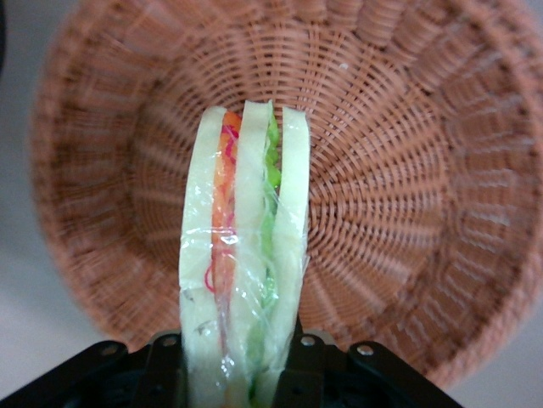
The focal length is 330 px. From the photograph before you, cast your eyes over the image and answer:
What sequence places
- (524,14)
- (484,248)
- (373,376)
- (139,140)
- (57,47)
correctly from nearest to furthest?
(373,376)
(524,14)
(57,47)
(484,248)
(139,140)

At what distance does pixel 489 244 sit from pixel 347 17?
0.486 feet

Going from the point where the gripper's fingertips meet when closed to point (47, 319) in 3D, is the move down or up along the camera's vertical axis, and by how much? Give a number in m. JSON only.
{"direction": "down", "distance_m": 0.050}

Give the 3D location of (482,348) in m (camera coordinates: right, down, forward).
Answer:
(0.119, 0.079, 0.186)

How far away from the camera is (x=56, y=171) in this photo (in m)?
0.196

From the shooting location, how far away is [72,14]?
0.527 feet

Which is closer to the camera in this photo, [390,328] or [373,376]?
[373,376]

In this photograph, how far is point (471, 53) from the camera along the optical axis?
0.151 meters

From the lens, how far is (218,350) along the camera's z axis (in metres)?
0.108

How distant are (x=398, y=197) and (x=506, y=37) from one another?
0.316ft

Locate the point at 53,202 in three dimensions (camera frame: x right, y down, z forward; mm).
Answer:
(-135, -4, 201)

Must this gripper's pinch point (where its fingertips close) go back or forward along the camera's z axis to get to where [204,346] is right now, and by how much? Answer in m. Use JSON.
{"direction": "back", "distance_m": 0.055}

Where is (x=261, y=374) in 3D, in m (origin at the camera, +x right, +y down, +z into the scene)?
(-0.004, 0.055, 0.108)

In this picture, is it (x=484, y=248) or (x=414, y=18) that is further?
(x=484, y=248)

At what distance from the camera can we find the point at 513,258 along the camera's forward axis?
17.4 centimetres

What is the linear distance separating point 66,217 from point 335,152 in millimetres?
175

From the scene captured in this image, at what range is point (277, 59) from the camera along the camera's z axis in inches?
7.54

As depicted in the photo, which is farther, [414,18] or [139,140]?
[139,140]

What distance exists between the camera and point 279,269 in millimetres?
119

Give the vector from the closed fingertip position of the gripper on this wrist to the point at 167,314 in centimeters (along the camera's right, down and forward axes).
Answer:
(-6.8, 2.8, 8.4)

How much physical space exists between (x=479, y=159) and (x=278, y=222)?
128 mm

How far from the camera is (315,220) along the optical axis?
21.9 centimetres

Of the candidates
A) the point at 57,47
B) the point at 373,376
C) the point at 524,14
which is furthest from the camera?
the point at 57,47

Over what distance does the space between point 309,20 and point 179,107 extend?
94mm

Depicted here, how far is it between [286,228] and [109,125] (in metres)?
0.148

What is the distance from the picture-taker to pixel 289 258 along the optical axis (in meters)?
0.121

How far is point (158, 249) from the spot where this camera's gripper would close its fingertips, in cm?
11.4
